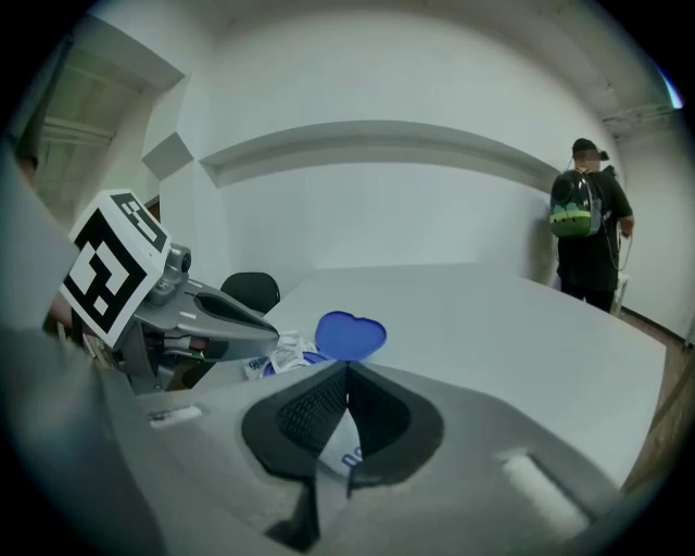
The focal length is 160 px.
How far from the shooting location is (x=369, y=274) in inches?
27.69

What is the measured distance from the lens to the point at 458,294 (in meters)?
0.426

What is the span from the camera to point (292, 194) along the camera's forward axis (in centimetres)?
78.1

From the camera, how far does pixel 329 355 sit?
0.204 metres

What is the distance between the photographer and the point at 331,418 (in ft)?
0.264

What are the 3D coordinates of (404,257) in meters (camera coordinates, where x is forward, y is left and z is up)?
(0.854, -0.289, 0.106)

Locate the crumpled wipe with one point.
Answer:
(287, 349)

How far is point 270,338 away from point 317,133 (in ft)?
2.963

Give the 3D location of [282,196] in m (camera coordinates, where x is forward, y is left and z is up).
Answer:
(0.782, 0.361, 0.434)

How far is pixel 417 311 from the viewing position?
1.179 ft

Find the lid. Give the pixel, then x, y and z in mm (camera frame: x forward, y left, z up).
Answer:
(351, 336), at (224, -1, -83)

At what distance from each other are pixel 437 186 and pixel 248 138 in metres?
0.990

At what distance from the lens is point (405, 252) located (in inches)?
33.34

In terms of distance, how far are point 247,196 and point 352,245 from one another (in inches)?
26.28

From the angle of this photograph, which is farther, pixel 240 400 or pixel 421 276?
pixel 421 276

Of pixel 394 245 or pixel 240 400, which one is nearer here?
pixel 240 400

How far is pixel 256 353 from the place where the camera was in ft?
0.456

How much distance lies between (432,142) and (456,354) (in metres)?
1.012

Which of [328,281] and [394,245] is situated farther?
[394,245]
